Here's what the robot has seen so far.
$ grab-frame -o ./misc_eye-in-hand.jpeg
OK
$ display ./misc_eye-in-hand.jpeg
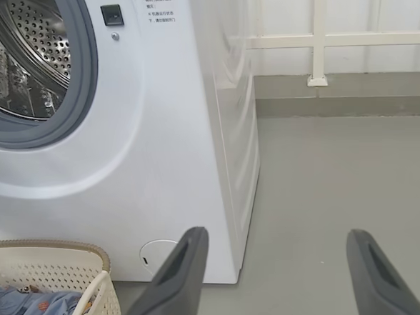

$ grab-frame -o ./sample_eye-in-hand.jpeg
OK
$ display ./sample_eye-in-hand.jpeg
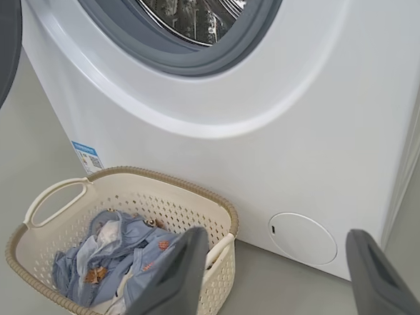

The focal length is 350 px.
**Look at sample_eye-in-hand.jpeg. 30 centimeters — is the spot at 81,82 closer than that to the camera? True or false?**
False

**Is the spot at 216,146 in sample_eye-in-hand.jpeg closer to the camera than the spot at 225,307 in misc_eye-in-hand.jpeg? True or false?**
True

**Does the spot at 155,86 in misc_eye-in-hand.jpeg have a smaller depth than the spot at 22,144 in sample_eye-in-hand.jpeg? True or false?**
True

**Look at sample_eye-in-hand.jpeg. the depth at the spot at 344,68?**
31.3 centimeters

